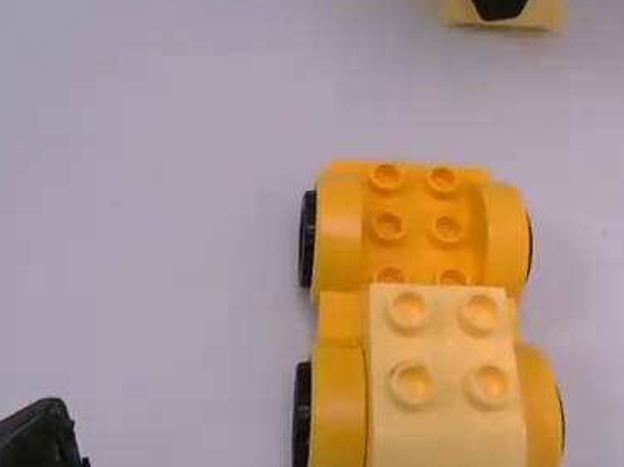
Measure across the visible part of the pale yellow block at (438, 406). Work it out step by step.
Physical size ≈ 3.2 cm
Opposite edges: (368, 406), (522, 408)
Apparent size = √((522 - 368)² + (408 - 406)²) = 154 px
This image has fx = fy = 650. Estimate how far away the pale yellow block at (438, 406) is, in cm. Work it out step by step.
Depth = focal length × physical size / apparent size = 650 × 3.2 / 154 = 13.5 cm
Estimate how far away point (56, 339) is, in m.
0.17
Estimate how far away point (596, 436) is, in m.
0.17
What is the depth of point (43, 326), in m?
0.17
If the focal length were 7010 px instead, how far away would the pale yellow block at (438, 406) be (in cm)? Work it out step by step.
Depth = focal length × physical size / apparent size = 7010 × 3.2 / 154 = 145.7 cm
